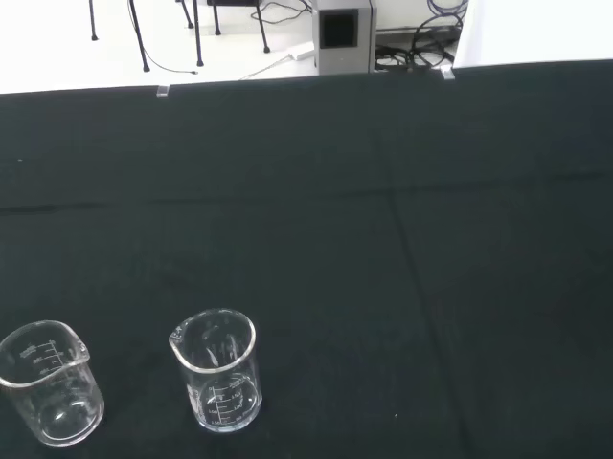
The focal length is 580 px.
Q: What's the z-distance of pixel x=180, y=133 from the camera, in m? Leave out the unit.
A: 0.905
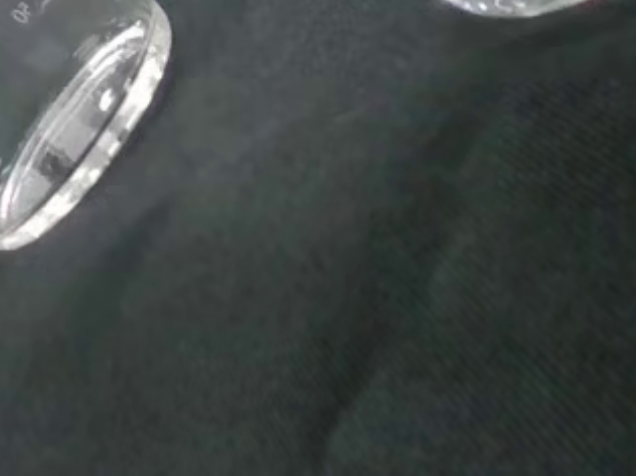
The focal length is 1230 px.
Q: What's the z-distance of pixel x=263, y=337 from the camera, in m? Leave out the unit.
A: 0.149
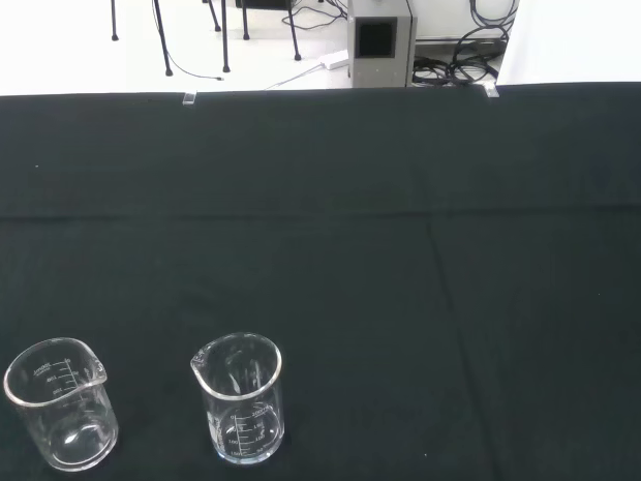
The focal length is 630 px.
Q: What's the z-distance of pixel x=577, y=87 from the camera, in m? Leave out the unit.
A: 1.056
